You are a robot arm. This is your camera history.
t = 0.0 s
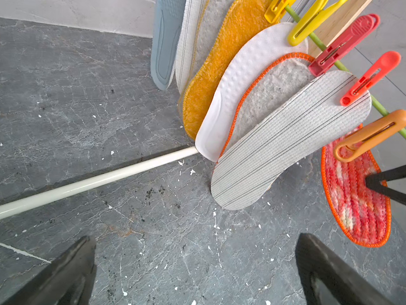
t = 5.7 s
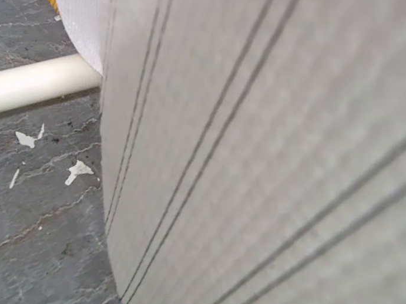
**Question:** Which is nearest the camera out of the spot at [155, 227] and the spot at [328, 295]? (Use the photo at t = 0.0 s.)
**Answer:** The spot at [328, 295].

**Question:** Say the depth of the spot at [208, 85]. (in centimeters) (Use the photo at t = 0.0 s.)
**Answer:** 28.6 centimeters.

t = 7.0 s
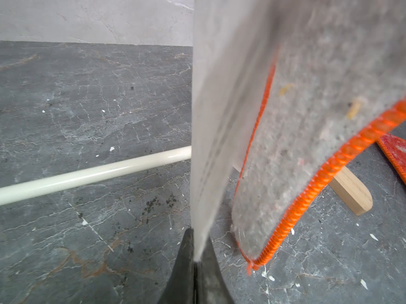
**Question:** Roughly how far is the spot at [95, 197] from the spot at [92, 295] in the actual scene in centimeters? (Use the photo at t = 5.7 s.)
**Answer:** 3.2 centimeters.

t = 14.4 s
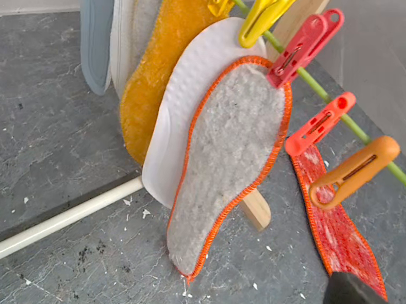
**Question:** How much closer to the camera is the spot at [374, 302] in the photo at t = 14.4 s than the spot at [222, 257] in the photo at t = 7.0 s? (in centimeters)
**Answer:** 5.9 centimeters.

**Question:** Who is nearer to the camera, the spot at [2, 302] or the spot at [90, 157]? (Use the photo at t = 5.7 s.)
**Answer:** The spot at [2, 302].

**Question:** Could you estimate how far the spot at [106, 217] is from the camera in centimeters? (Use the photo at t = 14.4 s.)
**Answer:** 39.9 centimeters.

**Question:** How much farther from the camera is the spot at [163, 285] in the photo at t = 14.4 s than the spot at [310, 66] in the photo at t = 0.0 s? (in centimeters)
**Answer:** 19.3 centimeters.

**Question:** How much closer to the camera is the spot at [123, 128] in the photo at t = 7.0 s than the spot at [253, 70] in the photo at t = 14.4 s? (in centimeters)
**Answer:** 3.8 centimeters.

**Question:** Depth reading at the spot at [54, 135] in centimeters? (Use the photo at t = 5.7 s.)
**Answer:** 14.7 centimeters.

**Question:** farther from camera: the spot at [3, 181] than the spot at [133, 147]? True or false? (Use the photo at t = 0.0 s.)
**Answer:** False.

